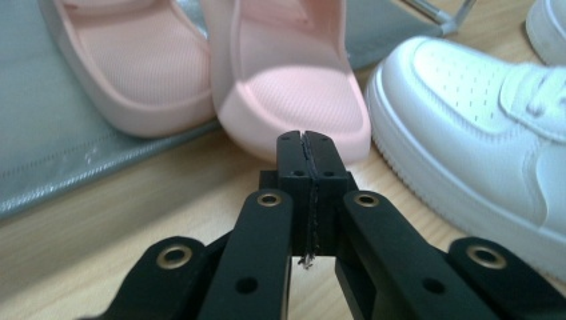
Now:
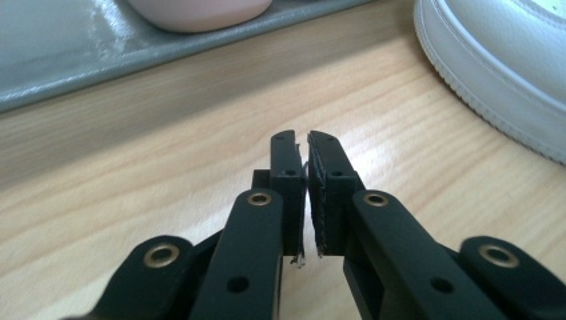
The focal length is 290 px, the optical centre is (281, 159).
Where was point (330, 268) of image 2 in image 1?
out of view
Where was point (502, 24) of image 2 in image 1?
[434, 130]
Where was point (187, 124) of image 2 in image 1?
[145, 234]
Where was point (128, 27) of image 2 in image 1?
[95, 130]
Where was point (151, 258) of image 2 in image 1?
on the gripper
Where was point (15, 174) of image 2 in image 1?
out of view
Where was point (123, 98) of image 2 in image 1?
[86, 208]
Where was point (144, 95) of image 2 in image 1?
[107, 204]
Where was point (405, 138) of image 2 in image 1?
hidden
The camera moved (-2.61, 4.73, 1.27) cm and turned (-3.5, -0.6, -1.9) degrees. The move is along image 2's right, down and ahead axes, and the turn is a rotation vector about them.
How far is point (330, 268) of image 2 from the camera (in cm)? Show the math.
Same point in image 1: out of view, so can't triangulate
Depth by eye ≈ 12.0 cm
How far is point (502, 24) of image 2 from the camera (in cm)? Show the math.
Same point in image 1: (434, 130)
Lens distortion: small
Corrected for the turn = (434, 130) rotated by (3.5, 0.6, 1.9) degrees = (440, 117)
Parallax in y = 117 - 24 = 93 px
Pixels from centre = 117 - 159 = -42 px
Depth = (focal length · move down - pixels from centre · move ahead) / parallax = (290 · 4.73 - (-42) · 1.27) / 93 = (1371.7 - (-53.34)) / 93 = 1425.04 / 93 = 15.3 cm
